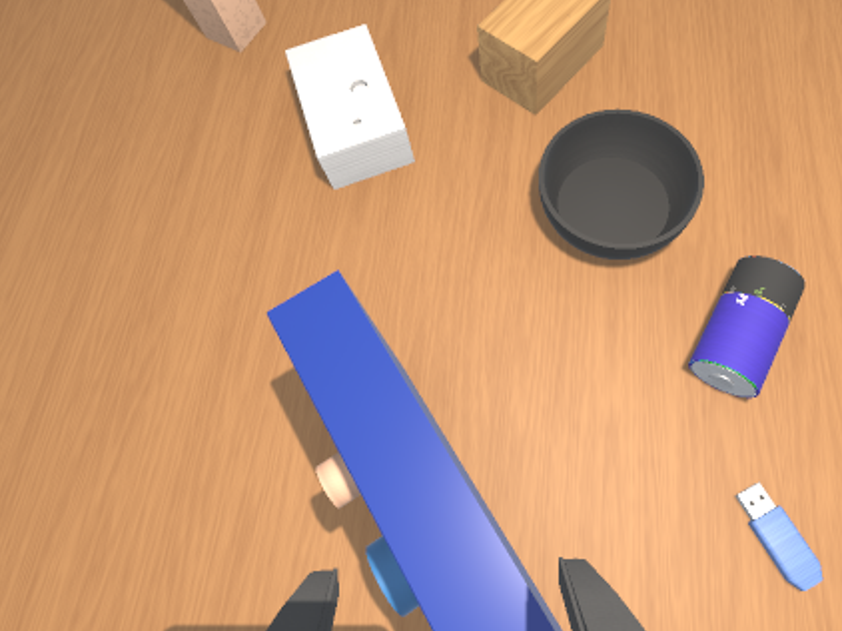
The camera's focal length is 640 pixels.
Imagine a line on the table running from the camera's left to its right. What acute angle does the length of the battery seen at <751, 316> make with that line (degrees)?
58°
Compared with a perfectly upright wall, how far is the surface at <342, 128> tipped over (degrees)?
90°
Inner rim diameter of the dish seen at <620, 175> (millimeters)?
78 mm
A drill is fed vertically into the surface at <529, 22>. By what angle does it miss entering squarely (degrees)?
0°
